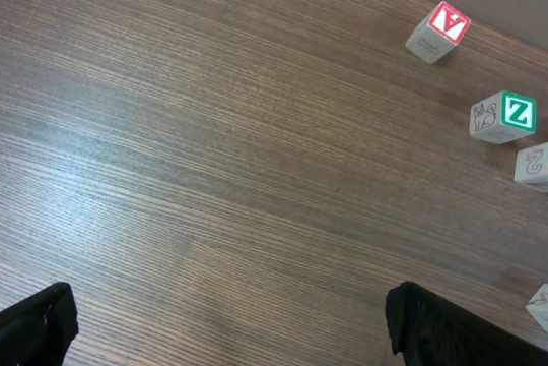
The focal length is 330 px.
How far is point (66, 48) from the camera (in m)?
0.257
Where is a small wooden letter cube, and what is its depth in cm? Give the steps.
Pixel: (537, 174)
Edge pixels: (537, 145), (537, 190)
Size in the image = 190 - 145 = 45 px
Actual size: about 3.8 cm
Distance = focal length * actual size / size in the image = 330 * 3.8 / 45 = 27.9 cm
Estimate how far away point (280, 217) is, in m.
0.249
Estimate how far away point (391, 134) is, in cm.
27.5
